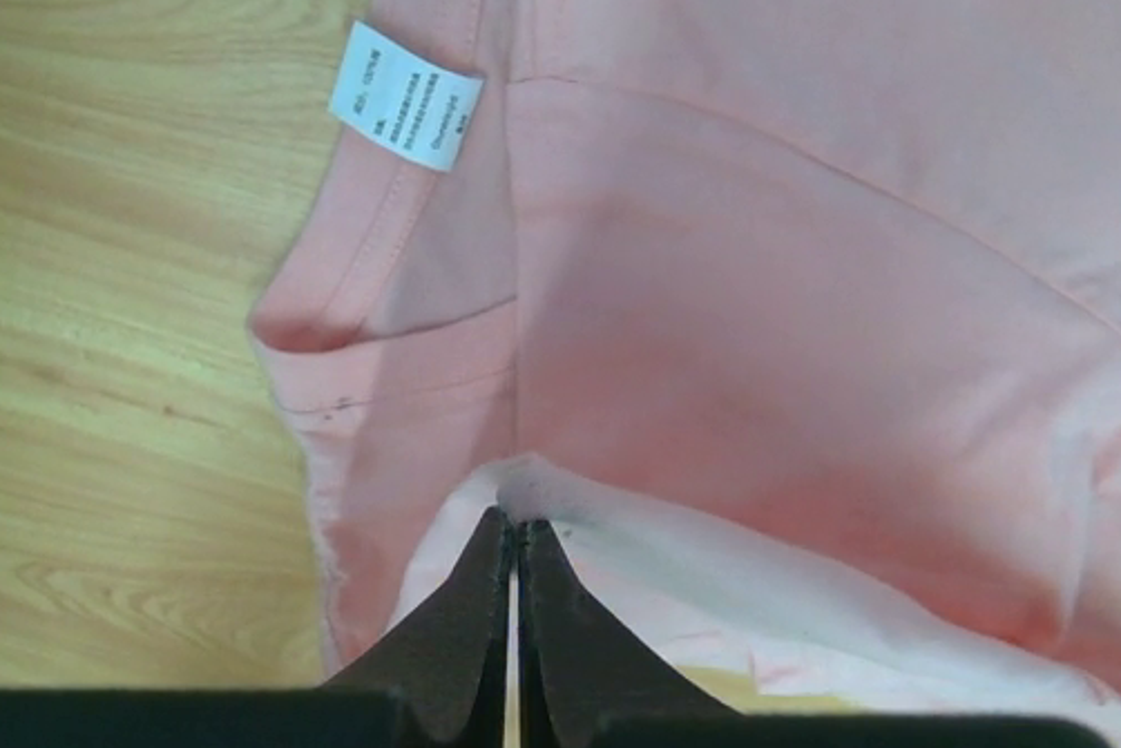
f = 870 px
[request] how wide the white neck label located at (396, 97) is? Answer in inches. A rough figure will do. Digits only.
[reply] 1
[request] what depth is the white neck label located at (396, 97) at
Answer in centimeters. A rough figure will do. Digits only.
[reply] 22
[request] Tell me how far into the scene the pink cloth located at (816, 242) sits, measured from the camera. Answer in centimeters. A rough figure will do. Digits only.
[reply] 24
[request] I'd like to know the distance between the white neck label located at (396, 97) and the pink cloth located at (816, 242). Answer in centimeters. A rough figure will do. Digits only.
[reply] 12
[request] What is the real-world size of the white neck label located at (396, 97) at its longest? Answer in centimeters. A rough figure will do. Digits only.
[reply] 3
